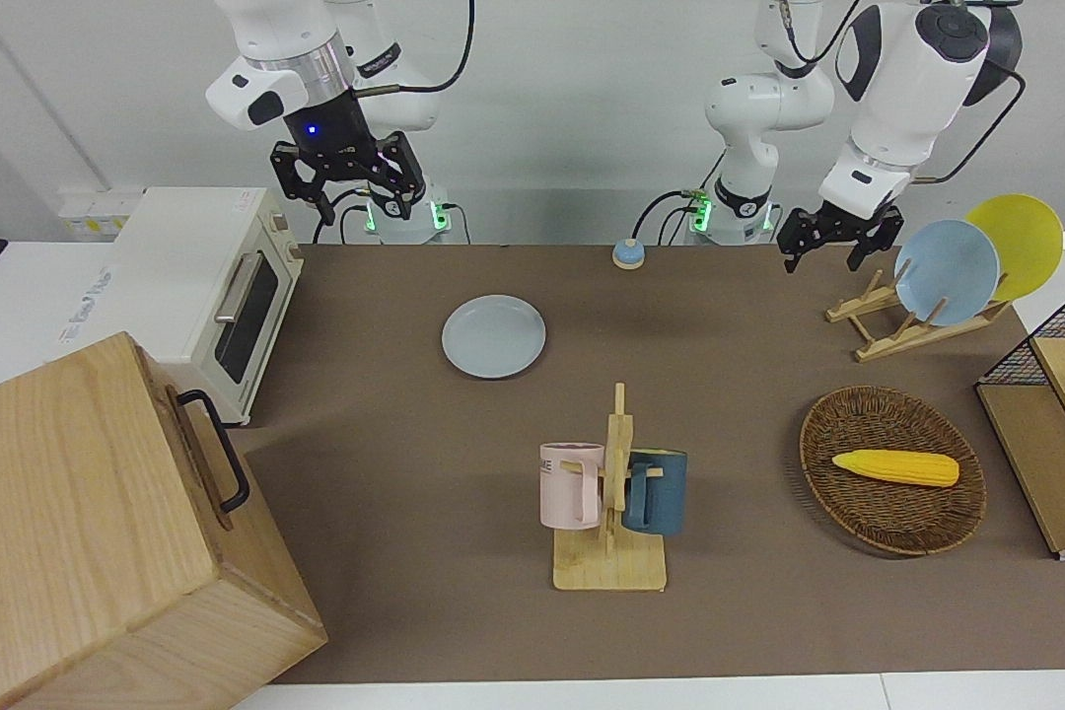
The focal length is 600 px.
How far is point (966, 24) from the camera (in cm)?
56.2
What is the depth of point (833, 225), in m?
0.769
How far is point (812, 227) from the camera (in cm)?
80.1
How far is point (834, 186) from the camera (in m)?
0.664
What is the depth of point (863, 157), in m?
0.665
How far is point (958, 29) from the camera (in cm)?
55.9
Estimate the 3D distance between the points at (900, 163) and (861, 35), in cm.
14.2
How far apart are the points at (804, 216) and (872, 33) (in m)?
0.209
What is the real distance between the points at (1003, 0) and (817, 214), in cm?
28.3
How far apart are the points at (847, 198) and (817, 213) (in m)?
0.111
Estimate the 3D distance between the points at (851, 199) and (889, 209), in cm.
16.1
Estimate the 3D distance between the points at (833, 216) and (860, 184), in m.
0.101
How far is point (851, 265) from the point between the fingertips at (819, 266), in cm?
4.3
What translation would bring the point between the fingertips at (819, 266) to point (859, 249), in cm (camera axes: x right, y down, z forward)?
4.4, -1.9, -2.4
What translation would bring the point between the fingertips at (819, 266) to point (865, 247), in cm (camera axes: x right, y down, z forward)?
4.3, -2.0, -4.5
